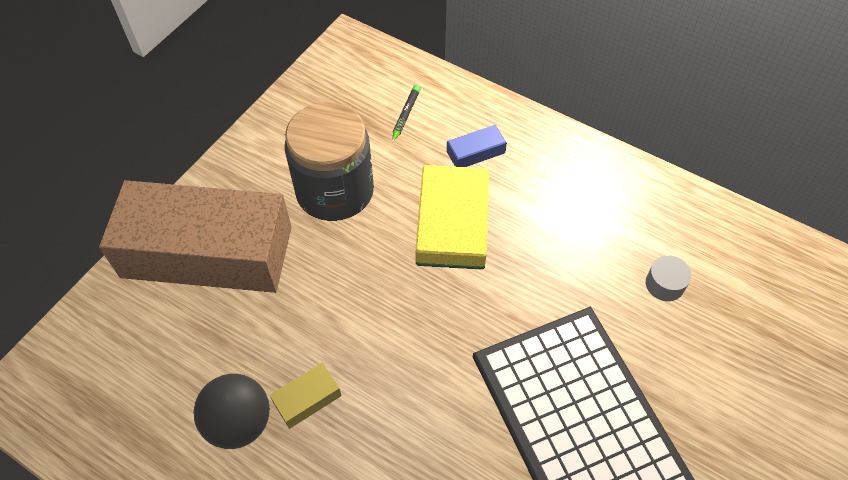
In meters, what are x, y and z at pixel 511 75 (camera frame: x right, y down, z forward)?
(0.153, -0.289, 1.378)

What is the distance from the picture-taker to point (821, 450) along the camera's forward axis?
72.2 centimetres

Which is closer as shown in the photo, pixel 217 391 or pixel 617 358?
pixel 217 391

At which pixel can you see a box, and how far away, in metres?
(198, 236), 0.771 metres

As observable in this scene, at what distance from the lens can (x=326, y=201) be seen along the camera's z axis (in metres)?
0.818

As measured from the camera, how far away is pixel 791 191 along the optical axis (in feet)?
4.004

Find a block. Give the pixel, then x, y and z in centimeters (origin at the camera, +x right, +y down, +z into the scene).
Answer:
[305,395], at (-11.0, 14.4, 72.9)

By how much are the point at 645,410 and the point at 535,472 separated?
0.121m

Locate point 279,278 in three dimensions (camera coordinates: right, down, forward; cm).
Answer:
(-15.0, 4.0, 81.6)

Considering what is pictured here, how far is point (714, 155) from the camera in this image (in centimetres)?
125.4

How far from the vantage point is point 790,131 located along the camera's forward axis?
1137mm

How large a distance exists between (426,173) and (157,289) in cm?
30.7

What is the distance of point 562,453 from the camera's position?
70.7cm

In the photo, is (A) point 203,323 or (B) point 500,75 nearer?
(A) point 203,323

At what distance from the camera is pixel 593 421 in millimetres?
719

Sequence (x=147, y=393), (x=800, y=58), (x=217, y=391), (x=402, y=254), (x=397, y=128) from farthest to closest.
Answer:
(x=800, y=58), (x=397, y=128), (x=402, y=254), (x=147, y=393), (x=217, y=391)

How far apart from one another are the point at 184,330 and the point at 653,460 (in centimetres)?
46.6

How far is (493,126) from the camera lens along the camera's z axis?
0.897 m

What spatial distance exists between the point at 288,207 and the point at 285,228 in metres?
0.049
